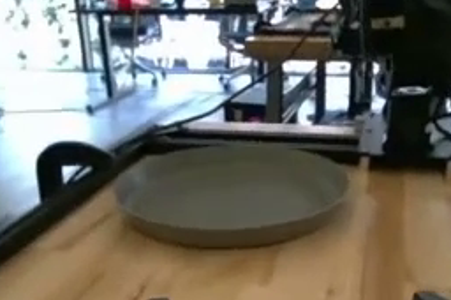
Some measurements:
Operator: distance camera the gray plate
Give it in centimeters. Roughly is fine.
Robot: 66 centimetres
